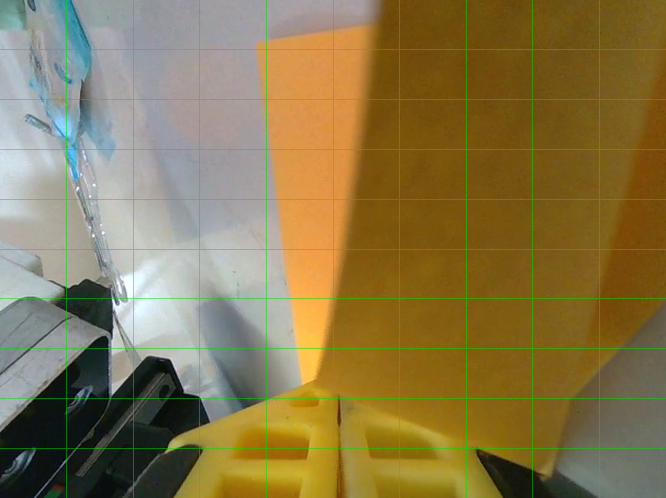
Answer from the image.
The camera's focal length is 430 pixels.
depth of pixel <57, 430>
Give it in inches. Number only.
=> 4.7
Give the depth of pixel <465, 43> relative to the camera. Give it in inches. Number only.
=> 1.9
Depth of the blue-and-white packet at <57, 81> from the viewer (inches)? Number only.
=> 10.7
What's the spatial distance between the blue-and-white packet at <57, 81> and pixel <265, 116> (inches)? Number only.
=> 10.1
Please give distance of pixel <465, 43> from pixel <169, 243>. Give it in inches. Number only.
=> 7.3
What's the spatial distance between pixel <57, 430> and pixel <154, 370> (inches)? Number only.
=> 2.2
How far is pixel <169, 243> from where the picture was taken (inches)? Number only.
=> 8.2
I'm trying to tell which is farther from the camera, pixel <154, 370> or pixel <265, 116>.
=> pixel <154, 370>
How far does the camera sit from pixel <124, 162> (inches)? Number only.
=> 9.3
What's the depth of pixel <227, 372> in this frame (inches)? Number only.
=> 7.7
